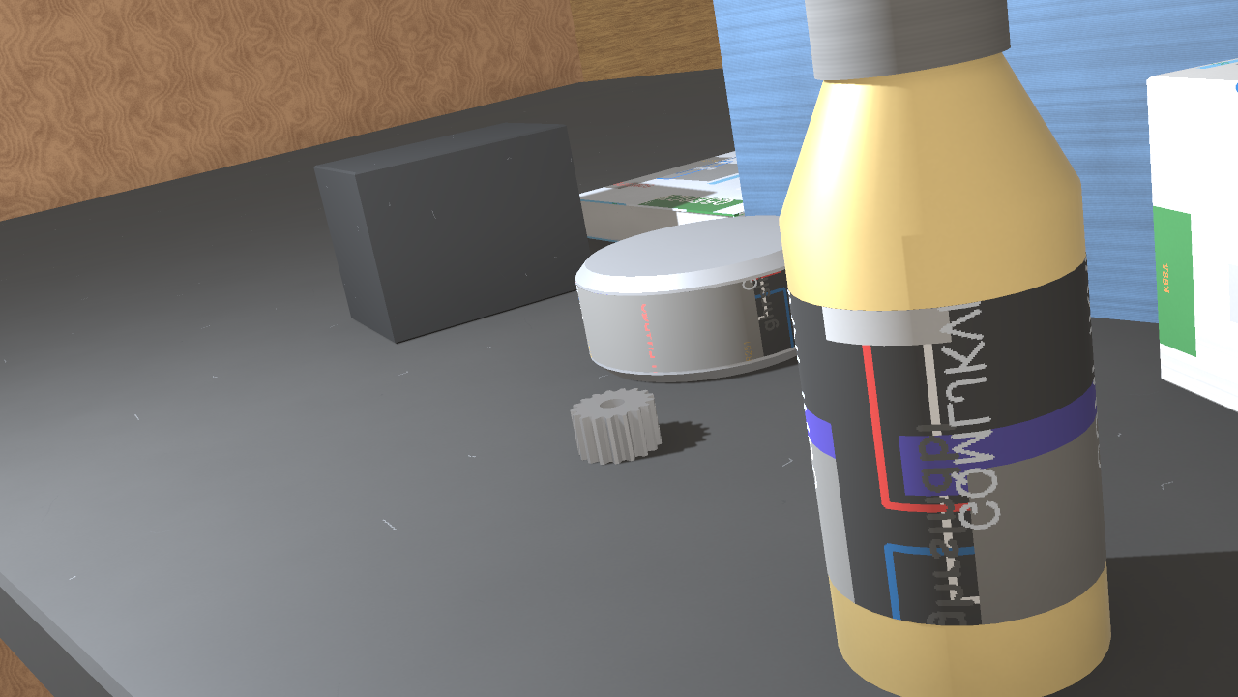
Could you work out the distance between the can at (x=689, y=301) and the bottle at (x=946, y=357)?
Approx. 18.9 centimetres

The spot at (x=918, y=105) from the spot at (x=808, y=102), distance?
Approx. 25.7 centimetres

Distance from camera to the box at (x=456, y=227) minus distance to the spot at (x=918, y=105): what is it?
Approx. 31.4 centimetres

The gear at (x=616, y=426) is it farther from camera than the bottle at (x=946, y=357)? Write 1 for yes and 0 for no.
1

